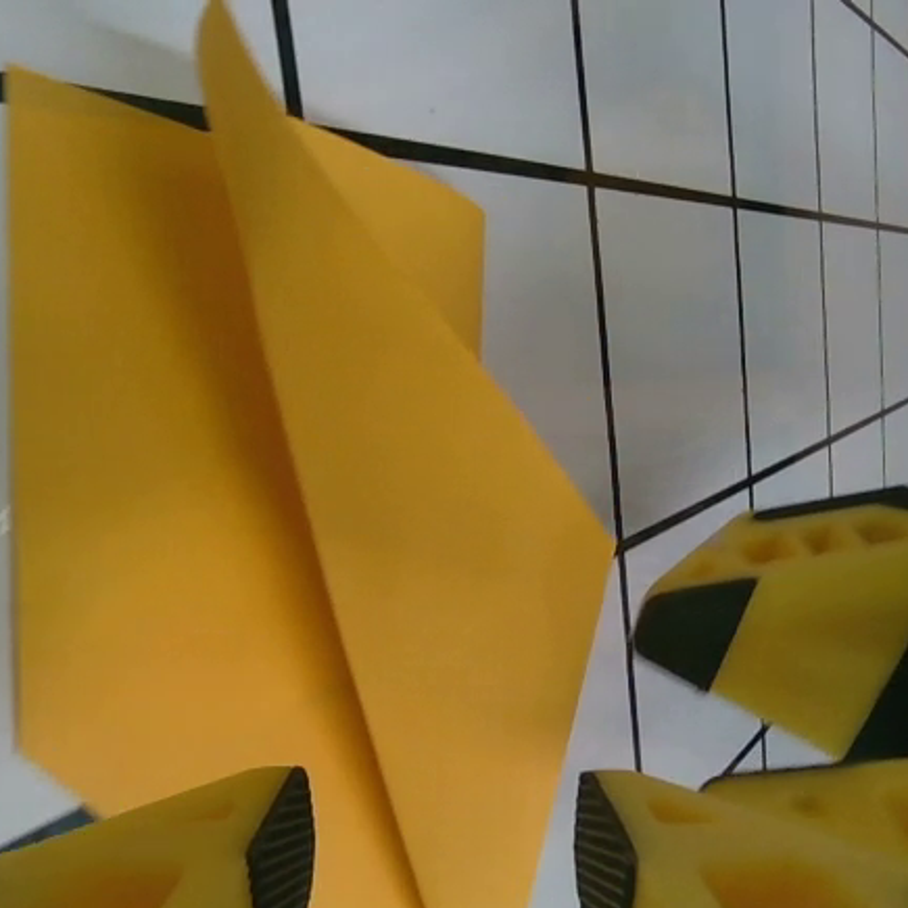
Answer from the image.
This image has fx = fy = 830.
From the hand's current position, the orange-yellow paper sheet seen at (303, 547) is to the left.
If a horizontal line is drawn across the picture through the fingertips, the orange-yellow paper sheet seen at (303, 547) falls above it.
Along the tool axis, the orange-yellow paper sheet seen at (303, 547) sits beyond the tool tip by 60 millimeters.
